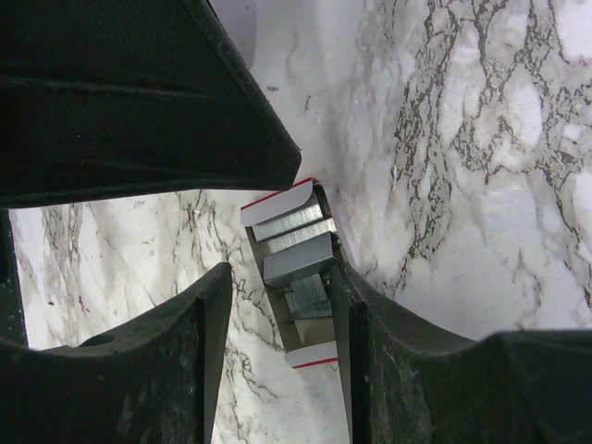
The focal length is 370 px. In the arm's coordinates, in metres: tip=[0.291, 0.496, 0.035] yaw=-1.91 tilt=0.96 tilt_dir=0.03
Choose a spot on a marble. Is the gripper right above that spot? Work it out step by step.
Marble: pixel (440, 115)
Spot straight below the gripper: (286, 266)
Error right in the image ≈ 0.060 m
Error up in the image ≈ 0.058 m
Image right, in the arm's axes = (cos(yaw), sin(yaw)) = (cos(-1.91), sin(-1.91)) = (-0.333, -0.943)
Image up, in the arm's axes = (-sin(yaw), cos(yaw)) = (0.943, -0.333)
Move = error right * image right + error up * image up = 0.060 * (-0.333, -0.943) + 0.058 * (0.943, -0.333) = (0.035, -0.076) m
Goal = tip + move = (0.291, 0.496) + (0.035, -0.076) = (0.326, 0.420) m
Distance to move = sqrt(0.035^2 + (-0.076)^2) = 0.084 m
Lined up (within 0.02 m)? 0.084 >= 0.02, so no
